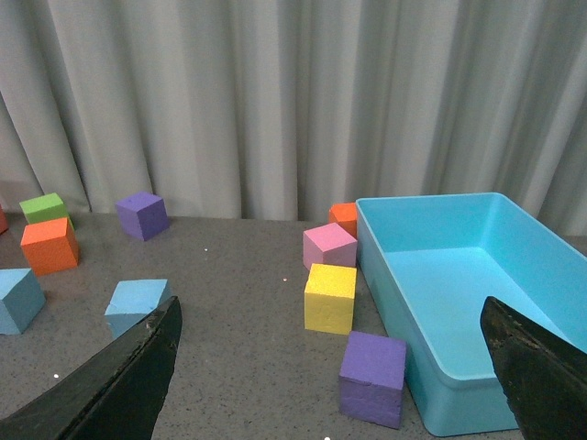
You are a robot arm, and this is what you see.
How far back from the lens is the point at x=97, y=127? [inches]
Roughly 24.4 inches from the viewpoint.
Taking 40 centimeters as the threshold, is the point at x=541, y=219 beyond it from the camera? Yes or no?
yes
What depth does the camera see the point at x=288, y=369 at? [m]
I'd estimate 0.413 meters.
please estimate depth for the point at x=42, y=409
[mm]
The camera is 61 millimeters from the point at x=42, y=409.
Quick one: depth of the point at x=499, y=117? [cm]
It's 59.4 centimeters away.
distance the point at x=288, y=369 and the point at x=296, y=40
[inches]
Best guess: 19.2 inches.
